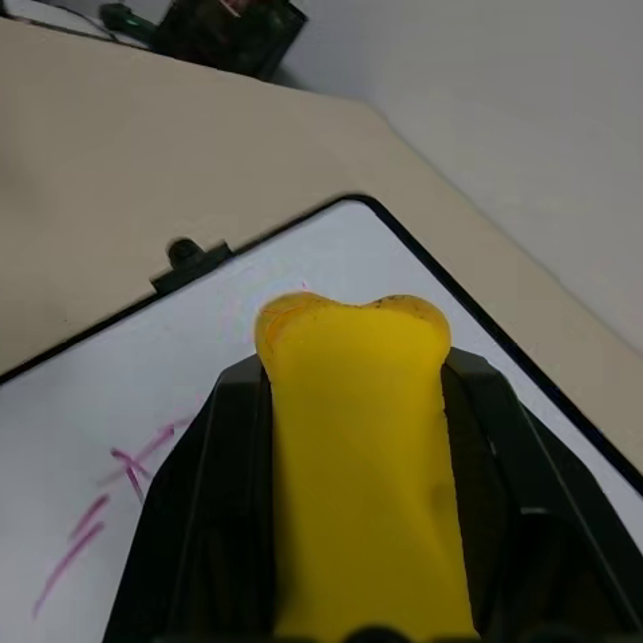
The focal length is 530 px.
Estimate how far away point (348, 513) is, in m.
0.074
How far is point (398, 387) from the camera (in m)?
0.082
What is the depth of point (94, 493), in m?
0.152
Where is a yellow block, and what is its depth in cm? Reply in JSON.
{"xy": [370, 555], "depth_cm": 7.2}
